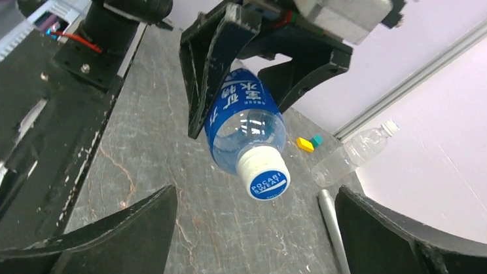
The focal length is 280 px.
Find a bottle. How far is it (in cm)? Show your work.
Pixel: (363, 147)
Opposite edges: (314, 179), (396, 125)
Span in pixels = sqrt((396 - 314)**2 + (179 - 125)**2) = 98 px
True span ~ 21.0 cm
Depth = focal length * true span / span in pixels = 280 * 21.0 / 98 = 60.0 cm
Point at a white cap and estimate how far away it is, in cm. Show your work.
Pixel: (263, 173)
Opposite edges: (251, 148), (275, 197)
Span in pixels = sqrt((275 - 251)**2 + (197 - 148)**2) = 55 px
True span ~ 3.5 cm
Depth = focal length * true span / span in pixels = 280 * 3.5 / 55 = 17.8 cm
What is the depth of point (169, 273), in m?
0.302
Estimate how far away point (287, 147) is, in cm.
66.7
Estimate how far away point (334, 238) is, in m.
0.546
